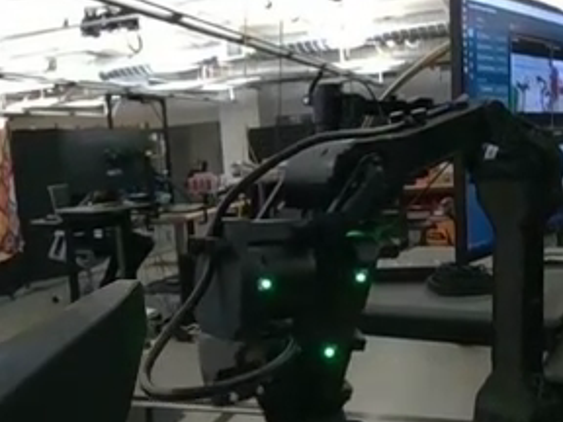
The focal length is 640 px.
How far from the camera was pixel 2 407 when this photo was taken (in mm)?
67

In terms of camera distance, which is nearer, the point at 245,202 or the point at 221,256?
the point at 221,256

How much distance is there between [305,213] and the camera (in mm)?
436

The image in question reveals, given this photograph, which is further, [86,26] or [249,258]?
[86,26]

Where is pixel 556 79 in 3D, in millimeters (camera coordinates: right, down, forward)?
(515, -247, 1162)

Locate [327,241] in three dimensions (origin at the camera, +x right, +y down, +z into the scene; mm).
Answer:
(31, 20, 431)

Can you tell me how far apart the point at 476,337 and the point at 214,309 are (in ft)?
2.234

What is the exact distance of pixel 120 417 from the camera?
9.7 centimetres

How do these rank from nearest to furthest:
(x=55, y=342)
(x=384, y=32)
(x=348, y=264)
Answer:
1. (x=55, y=342)
2. (x=348, y=264)
3. (x=384, y=32)

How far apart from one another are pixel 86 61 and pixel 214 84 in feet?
3.669

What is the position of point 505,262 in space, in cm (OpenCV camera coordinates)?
(21.8, 5.0, 61.0)

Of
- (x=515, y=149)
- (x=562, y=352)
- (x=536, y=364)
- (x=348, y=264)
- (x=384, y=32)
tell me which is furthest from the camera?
(x=384, y=32)

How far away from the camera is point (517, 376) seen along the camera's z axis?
1.987 ft

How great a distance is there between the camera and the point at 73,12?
17.661ft

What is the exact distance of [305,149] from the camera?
469mm

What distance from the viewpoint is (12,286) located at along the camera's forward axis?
5799 millimetres

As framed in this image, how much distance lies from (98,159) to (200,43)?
1.706 m

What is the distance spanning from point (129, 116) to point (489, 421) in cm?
529.6

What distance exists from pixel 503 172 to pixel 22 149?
565.8 cm

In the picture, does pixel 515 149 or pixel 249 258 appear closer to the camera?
pixel 249 258

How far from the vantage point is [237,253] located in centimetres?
39.7

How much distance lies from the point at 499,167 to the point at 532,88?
57.6 centimetres

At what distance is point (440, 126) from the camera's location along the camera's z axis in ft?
1.635
